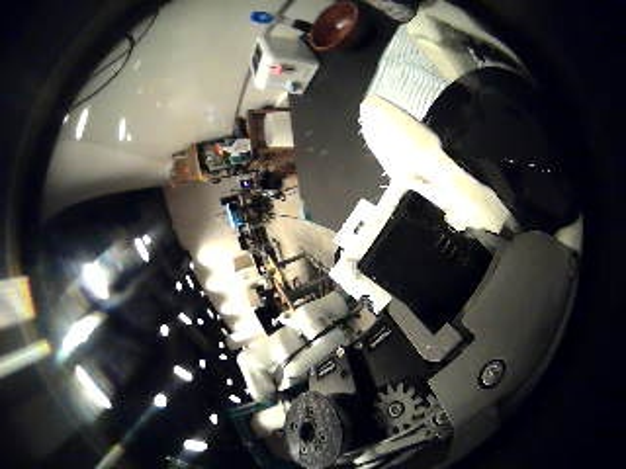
* **shallower of pixel 184,298 and pixel 245,333:** pixel 184,298
* **pixel 362,190 z distance from camera (m):** 0.39
* **point-to-point distance pixel 261,311–pixel 284,239 (m):** 2.25
* **closer to viewer pixel 284,239 vs pixel 251,135:** pixel 251,135
* **pixel 223,194 observed depth (m):** 5.18
